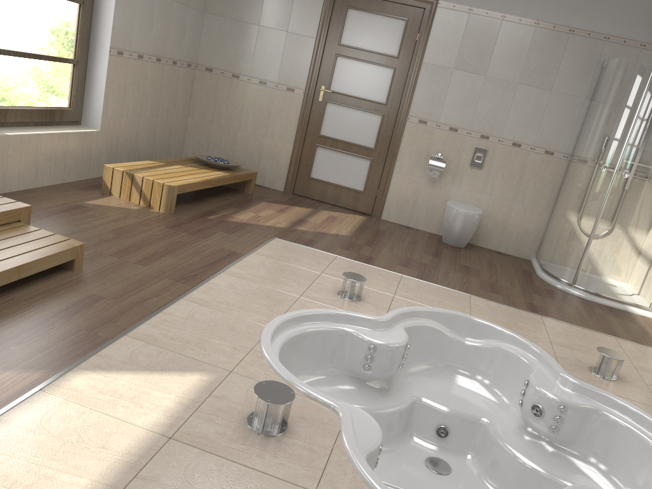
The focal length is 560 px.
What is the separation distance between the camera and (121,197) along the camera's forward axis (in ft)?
14.2

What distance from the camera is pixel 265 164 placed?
5.96m

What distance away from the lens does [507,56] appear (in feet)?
17.0

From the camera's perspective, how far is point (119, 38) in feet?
14.9

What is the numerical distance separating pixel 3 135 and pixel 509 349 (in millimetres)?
3485

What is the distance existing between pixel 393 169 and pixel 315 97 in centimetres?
107

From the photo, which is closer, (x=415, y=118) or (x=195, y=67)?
(x=415, y=118)

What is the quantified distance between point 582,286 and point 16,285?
4109 mm

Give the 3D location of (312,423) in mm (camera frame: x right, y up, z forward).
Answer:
(-51, -663, 2090)

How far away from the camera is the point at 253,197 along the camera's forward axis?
5425mm

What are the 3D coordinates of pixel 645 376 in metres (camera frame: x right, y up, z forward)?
(1.87, -0.77, 3.30)

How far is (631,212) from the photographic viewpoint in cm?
442

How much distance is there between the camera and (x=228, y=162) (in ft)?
17.9

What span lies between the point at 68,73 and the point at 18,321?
274 centimetres

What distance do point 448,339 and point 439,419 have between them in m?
0.52

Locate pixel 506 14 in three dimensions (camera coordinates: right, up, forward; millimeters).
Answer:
(1633, 2083, 5109)

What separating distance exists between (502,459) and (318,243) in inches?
81.4

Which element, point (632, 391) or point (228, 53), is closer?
point (632, 391)

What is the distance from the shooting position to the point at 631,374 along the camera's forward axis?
328cm

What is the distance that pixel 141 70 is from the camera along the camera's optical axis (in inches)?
196

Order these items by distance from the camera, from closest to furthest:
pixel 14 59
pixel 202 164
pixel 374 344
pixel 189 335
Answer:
1. pixel 189 335
2. pixel 374 344
3. pixel 14 59
4. pixel 202 164

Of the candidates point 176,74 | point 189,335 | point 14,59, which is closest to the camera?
point 189,335
